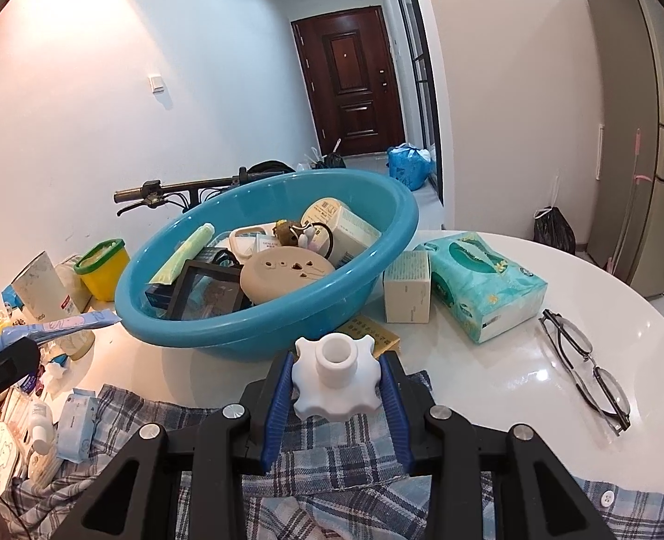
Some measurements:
The distance from the camera to the spot at (302,108) comes out to 310.7 cm.
From the viewpoint of this photo, the spot at (530,183) is 119.8 cm away.
The distance from the camera to the spot at (358,153) comes out to 380.5 cm.
Between the spot at (299,522) and the spot at (281,86), the greater distance from the camera belongs to the spot at (281,86).
